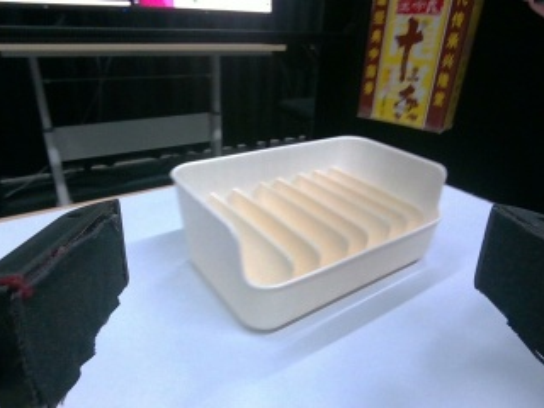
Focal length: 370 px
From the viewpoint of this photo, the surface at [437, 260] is 37.7 cm away.
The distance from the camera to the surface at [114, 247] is 8.3 cm.
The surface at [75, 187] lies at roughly 190.5 cm from the camera.
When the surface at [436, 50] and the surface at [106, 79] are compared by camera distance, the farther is the surface at [106, 79].
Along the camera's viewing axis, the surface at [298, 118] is 190.5 cm out.
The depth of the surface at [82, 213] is 8.0 cm.
